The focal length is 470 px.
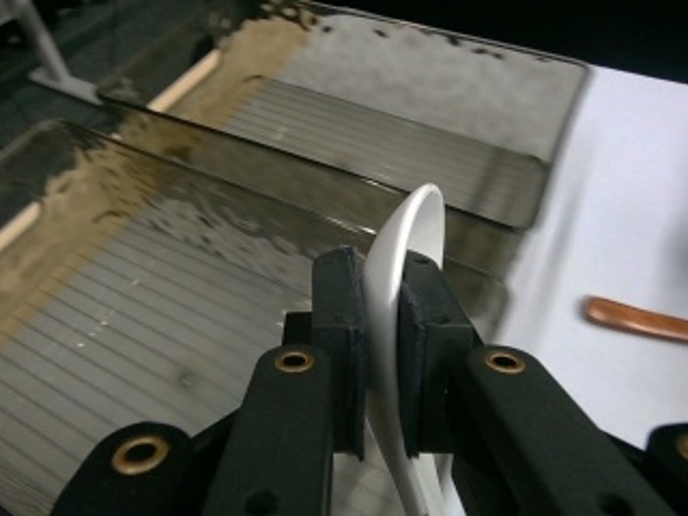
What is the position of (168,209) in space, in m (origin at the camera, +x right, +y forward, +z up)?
(-0.105, 0.275, 0.029)

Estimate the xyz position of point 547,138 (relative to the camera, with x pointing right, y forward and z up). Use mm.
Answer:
(141, 329, 83)

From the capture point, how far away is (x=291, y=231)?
0.239m

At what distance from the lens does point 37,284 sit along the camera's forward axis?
0.902ft

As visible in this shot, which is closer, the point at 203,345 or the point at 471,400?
the point at 471,400

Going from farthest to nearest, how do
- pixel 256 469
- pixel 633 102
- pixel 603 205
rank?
pixel 633 102
pixel 603 205
pixel 256 469

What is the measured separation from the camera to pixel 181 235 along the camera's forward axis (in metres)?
0.294

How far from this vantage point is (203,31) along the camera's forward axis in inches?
13.29

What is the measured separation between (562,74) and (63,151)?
30.7 cm

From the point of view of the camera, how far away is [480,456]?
2.61 inches

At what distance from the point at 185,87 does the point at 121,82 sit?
0.055 meters

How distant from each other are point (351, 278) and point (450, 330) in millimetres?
27

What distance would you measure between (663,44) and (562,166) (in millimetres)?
216

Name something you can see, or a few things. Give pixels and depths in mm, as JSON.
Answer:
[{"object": "white spoon", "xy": [383, 284], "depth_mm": 94}]

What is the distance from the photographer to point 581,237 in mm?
297

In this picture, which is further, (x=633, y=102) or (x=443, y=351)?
(x=633, y=102)

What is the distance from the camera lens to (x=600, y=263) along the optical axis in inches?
11.23

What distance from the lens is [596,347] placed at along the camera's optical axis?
0.254 meters
